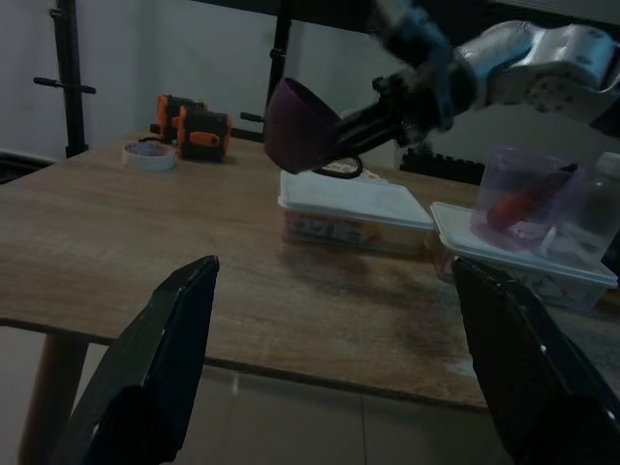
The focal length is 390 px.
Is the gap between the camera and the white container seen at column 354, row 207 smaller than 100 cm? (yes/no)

yes

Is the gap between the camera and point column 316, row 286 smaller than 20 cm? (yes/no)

no

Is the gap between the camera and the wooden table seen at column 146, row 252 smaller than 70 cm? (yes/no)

yes

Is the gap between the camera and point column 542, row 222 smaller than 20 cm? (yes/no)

no

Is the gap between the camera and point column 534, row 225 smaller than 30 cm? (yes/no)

no

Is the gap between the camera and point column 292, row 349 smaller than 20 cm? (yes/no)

no

